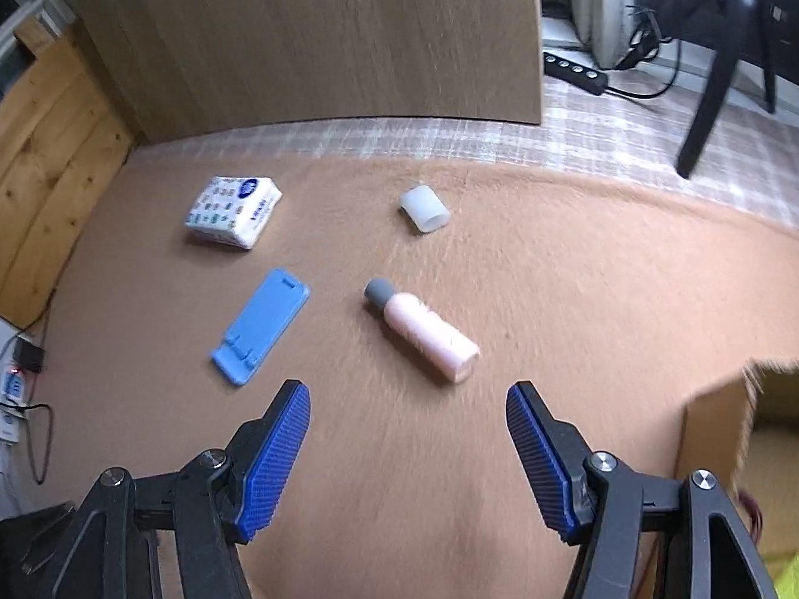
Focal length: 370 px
<question>Filling the blank in 'the tissue pack is to the ___ of the white cap @ 424,208', which word makes it false, right or left? Return JSON.</question>
<answer>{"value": "right"}</answer>
<question>If the camera pans right, will the tissue pack drift toward the middle of the frame? Return JSON.</question>
<answer>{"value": "no"}</answer>
<question>As a diptych made by cutting this image in two, which panel shows the blue phone stand @ 259,334, right or left? Return JSON.</question>
<answer>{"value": "left"}</answer>
